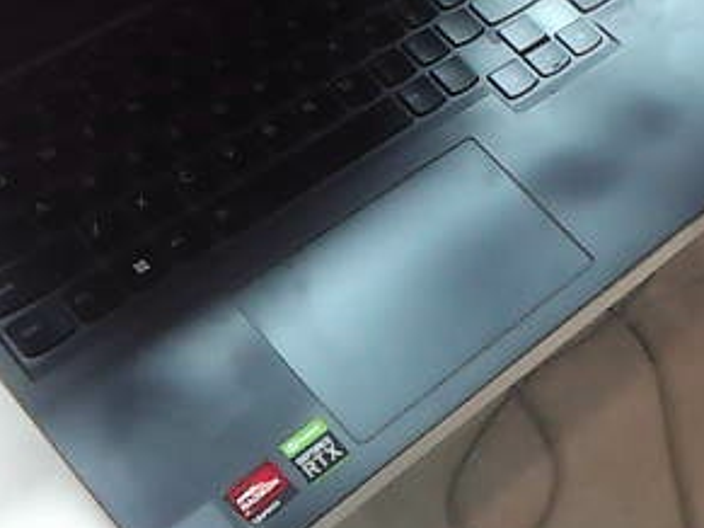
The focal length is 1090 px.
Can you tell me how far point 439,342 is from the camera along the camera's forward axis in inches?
15.99

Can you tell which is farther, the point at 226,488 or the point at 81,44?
the point at 81,44

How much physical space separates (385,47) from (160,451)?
0.20m

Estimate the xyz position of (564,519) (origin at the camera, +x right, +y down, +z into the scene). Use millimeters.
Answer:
(227, 276, 1162)

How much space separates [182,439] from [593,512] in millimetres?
867

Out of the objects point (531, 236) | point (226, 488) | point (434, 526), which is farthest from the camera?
point (434, 526)

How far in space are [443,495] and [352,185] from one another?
79.1 centimetres

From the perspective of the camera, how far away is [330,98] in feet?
1.50

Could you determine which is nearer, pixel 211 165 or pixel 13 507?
pixel 13 507

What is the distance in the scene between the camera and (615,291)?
430 millimetres

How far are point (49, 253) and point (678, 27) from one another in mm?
285

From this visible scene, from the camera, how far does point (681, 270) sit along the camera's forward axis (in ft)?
4.32

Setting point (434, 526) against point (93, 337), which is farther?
point (434, 526)

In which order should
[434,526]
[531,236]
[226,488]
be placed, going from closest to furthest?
[226,488] < [531,236] < [434,526]

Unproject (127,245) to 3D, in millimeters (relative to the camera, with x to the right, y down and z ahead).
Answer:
(-80, -7, 420)

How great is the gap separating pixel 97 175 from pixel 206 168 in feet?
0.13

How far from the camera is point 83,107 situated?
44.8 cm

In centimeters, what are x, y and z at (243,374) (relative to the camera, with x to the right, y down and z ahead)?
(-3.7, 3.9, 39.7)

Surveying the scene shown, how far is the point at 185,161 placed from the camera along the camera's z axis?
1.443ft

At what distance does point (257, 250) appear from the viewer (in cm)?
42.2

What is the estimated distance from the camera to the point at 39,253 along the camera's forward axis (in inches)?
16.42

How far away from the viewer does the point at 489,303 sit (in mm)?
415

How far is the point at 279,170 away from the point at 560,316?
12.3 centimetres
